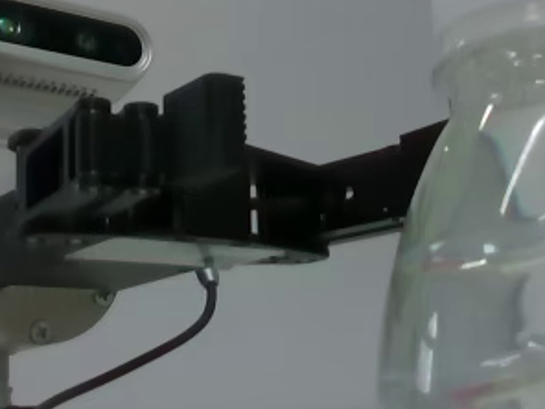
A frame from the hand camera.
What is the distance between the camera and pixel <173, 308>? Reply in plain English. From where the picture was taken, pixel <173, 308> is about 82.3 centimetres away.
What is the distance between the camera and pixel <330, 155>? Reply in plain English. From where the picture was taken, pixel <330, 155> is about 85.2 centimetres away.
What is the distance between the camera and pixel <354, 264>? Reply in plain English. From where the picture was taken, pixel <354, 264> is about 86.3 centimetres away.
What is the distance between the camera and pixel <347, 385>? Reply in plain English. From where the picture was taken, pixel <347, 385> is about 86.9 centimetres away.
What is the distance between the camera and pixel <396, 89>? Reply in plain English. From where the picture was taken, pixel <396, 89> is about 86.6 centimetres away.
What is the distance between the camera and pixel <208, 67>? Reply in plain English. From where the picture was taken, pixel <208, 67> is about 81.9 centimetres away.
